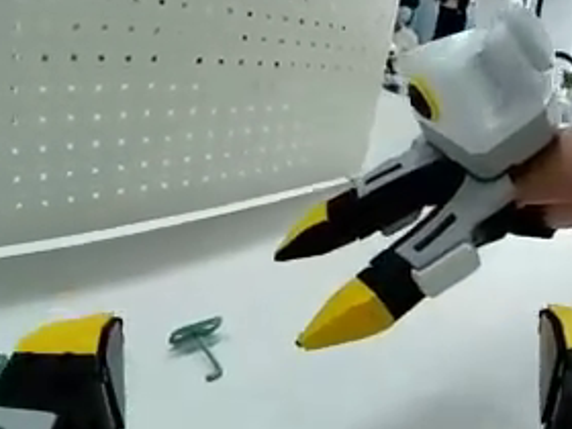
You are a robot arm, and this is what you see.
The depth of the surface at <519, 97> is 17.7 centimeters.
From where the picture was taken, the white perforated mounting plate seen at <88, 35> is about 30.7 centimeters away.
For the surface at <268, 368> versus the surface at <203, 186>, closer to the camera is the surface at <268, 368>.
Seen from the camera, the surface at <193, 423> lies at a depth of 25.0 centimeters.
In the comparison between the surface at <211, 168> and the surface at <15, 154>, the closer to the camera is the surface at <15, 154>.
